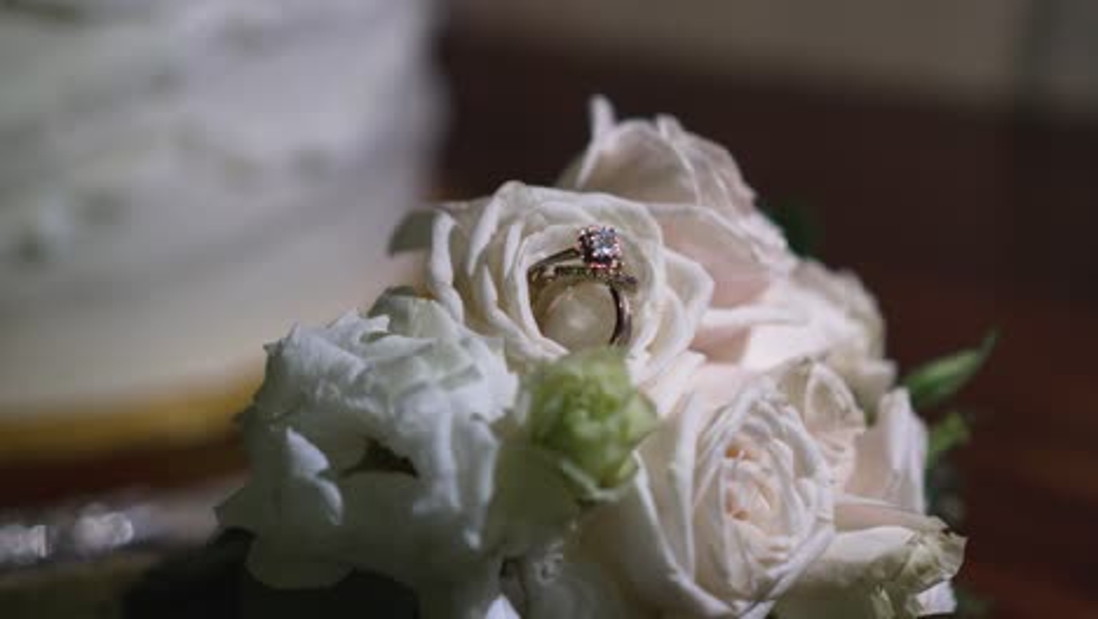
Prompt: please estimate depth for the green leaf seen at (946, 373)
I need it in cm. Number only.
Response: 53.7

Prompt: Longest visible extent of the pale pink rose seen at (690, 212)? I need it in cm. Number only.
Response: 5.4

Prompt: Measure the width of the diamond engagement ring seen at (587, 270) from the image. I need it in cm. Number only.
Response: 1.9

